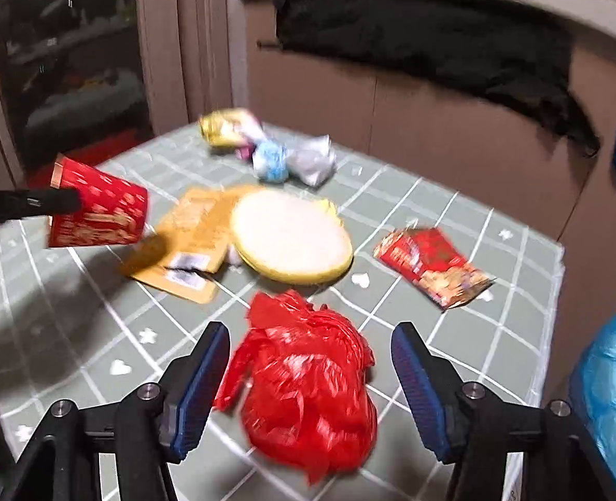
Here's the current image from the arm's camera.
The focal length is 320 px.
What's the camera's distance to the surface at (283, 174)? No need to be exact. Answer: Depth: 35 cm.
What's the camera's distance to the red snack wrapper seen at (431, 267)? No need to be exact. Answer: Depth: 25 cm.
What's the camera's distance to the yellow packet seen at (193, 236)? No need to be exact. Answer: Depth: 28 cm.
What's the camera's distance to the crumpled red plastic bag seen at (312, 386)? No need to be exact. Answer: Depth: 13 cm.
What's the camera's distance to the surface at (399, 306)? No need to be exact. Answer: Depth: 24 cm.
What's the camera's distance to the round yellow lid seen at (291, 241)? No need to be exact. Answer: Depth: 25 cm.
